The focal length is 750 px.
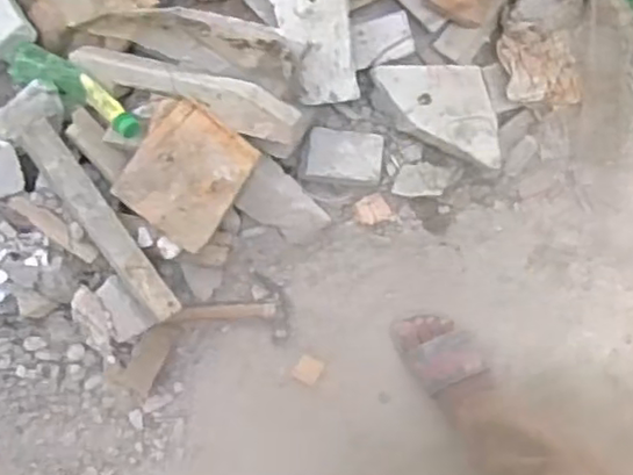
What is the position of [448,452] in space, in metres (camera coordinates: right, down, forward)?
(0.224, 0.362, 1.259)

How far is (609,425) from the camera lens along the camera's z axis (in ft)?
4.000

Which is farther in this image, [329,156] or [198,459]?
[198,459]

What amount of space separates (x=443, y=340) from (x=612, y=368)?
0.301 m

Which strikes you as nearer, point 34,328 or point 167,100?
point 167,100

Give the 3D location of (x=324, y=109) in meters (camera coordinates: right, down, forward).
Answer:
(0.014, -0.205, 1.194)

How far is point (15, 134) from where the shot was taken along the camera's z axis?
115.2cm

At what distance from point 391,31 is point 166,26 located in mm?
332

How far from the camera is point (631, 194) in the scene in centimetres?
118.1

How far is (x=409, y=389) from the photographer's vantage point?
1259mm

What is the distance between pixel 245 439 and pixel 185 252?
1.129ft

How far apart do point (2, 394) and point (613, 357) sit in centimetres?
101.4

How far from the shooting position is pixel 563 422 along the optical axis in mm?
1214

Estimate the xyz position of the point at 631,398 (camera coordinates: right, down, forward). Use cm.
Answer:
(52.9, 27.2, 122.2)

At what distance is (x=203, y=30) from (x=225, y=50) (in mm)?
42

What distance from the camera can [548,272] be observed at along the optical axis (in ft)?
3.963

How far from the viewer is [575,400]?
47.66 inches

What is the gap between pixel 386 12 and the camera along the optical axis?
116.3 centimetres

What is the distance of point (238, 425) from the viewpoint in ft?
4.200

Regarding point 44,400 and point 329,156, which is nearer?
point 329,156

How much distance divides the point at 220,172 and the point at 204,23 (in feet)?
0.692
